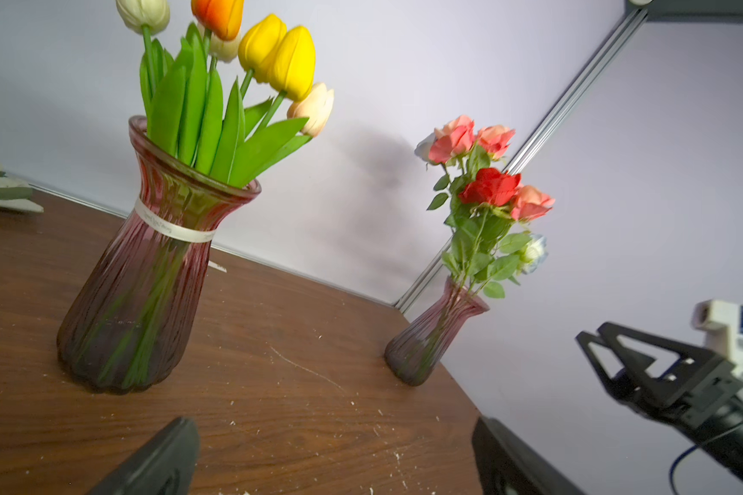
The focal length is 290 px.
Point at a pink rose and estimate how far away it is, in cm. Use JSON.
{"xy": [492, 137], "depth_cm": 48.7}
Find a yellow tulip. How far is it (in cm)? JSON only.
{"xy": [290, 74], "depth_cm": 21.1}
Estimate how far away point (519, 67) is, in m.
0.680
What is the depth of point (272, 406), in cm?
35.4
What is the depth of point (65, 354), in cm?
24.2
